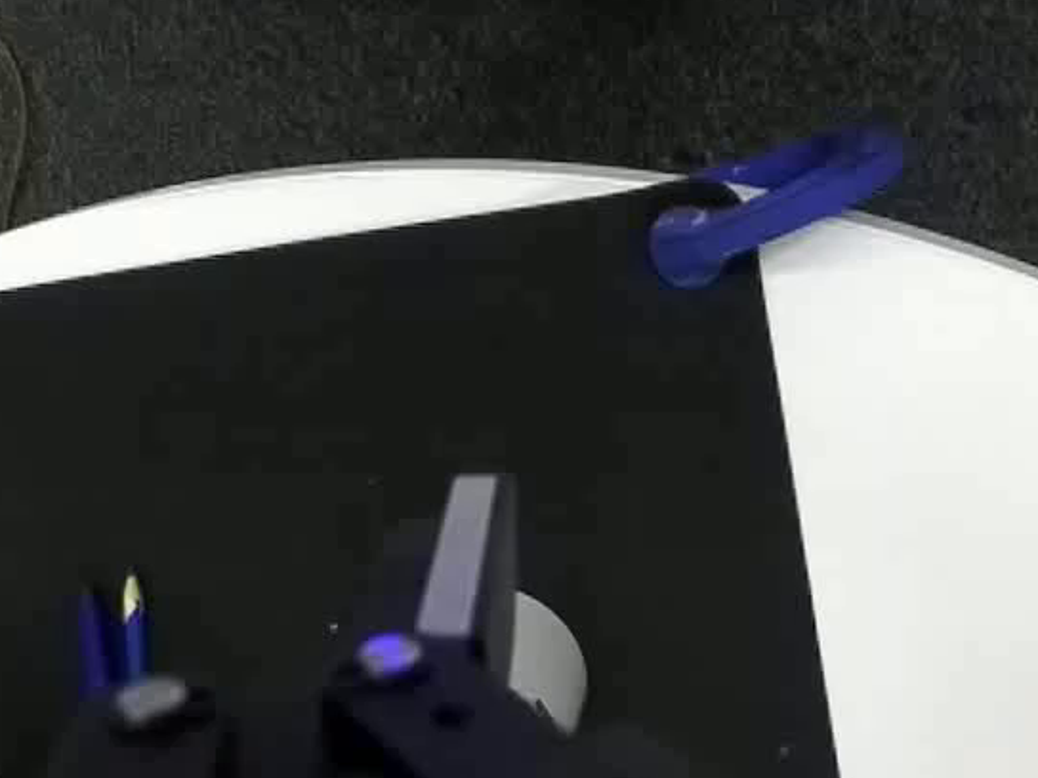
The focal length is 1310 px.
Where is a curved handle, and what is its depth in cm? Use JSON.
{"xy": [819, 172], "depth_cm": 44.3}
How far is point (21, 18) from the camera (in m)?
1.23
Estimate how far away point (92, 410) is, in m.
0.51
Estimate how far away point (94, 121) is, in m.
1.25
